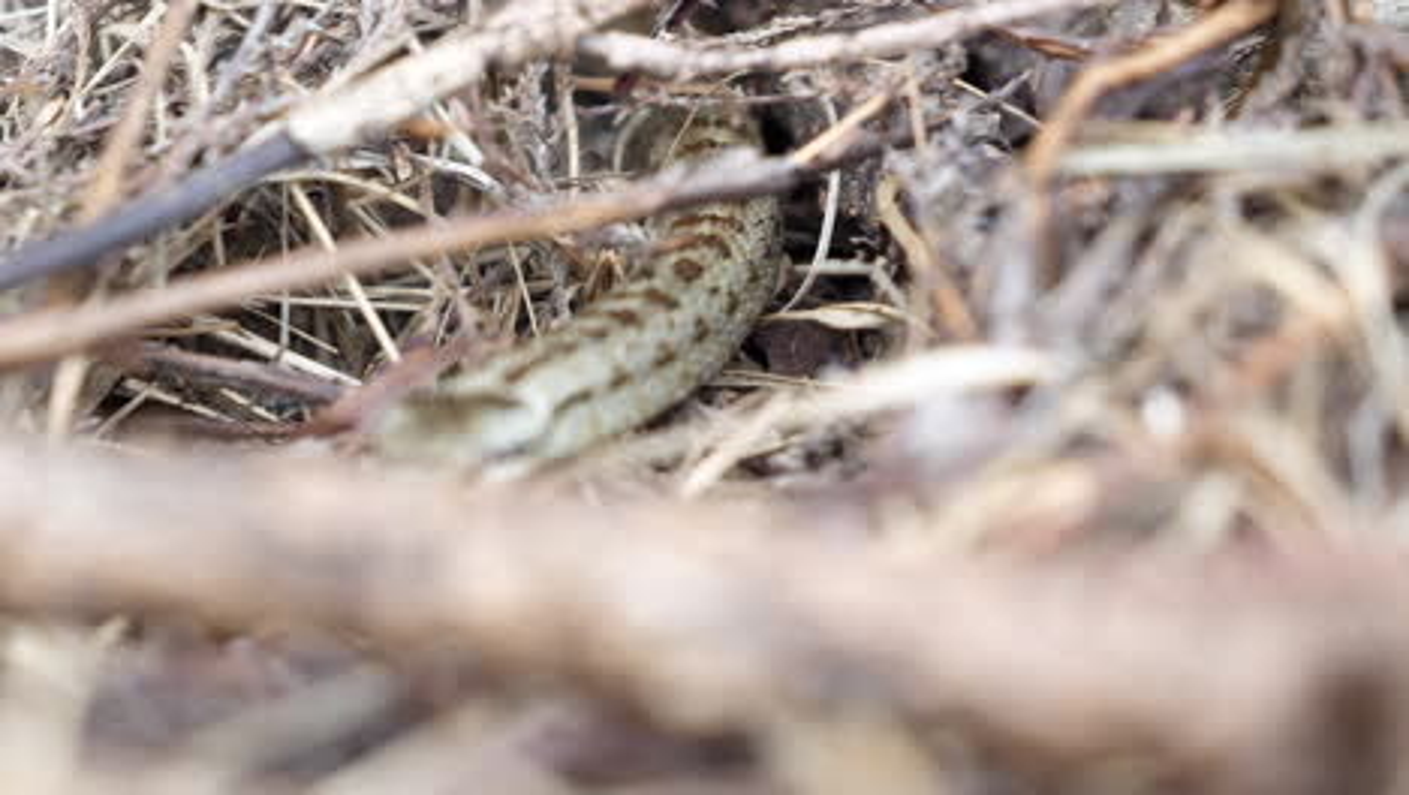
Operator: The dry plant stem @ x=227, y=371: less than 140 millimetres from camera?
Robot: No.
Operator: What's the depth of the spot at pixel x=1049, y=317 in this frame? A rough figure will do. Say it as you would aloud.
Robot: Two hundred thirty-eight millimetres.
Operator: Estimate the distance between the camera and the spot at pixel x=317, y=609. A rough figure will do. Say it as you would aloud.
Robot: Two hundred three millimetres.
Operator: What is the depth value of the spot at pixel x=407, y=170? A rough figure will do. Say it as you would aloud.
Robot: Three hundred twenty-one millimetres.
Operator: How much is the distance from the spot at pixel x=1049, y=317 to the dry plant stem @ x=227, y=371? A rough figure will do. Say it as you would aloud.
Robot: One hundred sixteen millimetres.
